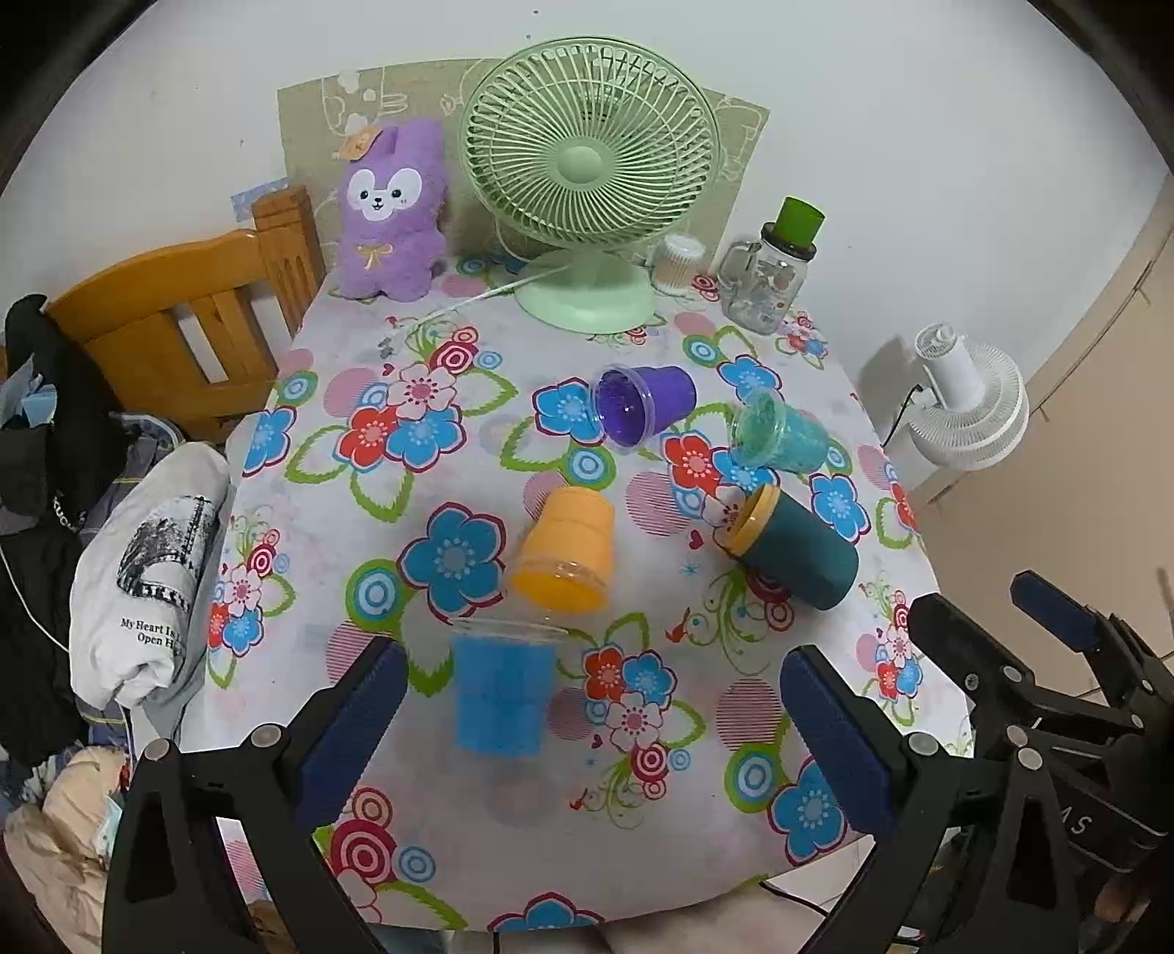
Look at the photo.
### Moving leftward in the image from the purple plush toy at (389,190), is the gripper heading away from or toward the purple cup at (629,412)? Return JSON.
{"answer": "away from"}

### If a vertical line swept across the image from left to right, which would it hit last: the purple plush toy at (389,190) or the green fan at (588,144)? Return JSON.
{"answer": "the green fan"}

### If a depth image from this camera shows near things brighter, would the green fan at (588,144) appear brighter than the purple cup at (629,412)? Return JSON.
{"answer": "yes"}

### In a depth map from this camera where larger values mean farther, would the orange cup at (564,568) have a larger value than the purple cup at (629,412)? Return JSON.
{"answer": "no"}

